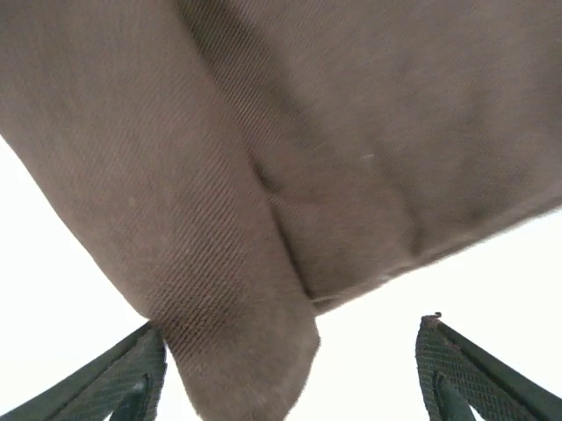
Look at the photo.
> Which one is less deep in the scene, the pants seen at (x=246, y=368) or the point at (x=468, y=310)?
The closer one is the pants seen at (x=246, y=368).
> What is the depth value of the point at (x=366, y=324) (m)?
About 0.155m.
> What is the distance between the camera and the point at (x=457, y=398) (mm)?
It's 80mm away.
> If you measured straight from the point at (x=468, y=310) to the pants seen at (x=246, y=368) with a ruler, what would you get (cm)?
I'd say 10.7cm.
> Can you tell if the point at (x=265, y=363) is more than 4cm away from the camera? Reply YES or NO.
YES.
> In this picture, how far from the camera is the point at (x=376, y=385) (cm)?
Somewhere near 16.3cm.
